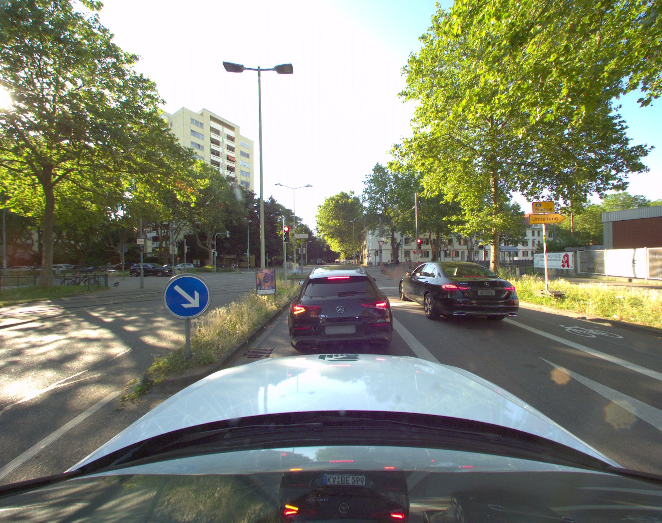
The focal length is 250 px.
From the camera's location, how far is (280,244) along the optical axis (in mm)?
62019

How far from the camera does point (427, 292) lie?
6379 millimetres

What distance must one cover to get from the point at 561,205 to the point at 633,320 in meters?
12.8

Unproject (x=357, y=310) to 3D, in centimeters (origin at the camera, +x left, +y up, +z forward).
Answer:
(-34, -77, 380)

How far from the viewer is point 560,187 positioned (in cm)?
1566

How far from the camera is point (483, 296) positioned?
5317 mm

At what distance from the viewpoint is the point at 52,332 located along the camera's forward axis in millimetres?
5956

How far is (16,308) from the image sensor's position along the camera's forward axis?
31.4ft

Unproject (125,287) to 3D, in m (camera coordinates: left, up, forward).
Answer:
(14.41, -1.83, 16.97)

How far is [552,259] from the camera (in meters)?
20.3

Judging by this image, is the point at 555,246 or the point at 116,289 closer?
the point at 116,289

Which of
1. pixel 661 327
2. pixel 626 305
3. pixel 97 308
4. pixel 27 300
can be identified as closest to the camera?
pixel 661 327

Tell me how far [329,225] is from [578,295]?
5603 centimetres

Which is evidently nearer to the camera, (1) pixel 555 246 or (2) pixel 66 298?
(2) pixel 66 298

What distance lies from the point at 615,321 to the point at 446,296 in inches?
162

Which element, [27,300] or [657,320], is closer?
[657,320]

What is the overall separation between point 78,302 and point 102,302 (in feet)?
3.10

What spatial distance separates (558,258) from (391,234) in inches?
1127

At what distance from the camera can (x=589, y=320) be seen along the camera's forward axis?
620 centimetres

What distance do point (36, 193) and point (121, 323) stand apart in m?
17.2

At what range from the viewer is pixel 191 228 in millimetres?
47062

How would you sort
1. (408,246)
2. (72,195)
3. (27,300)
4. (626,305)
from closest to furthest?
(626,305) → (27,300) → (72,195) → (408,246)

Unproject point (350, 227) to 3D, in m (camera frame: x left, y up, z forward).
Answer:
(-3.64, 8.09, 63.03)
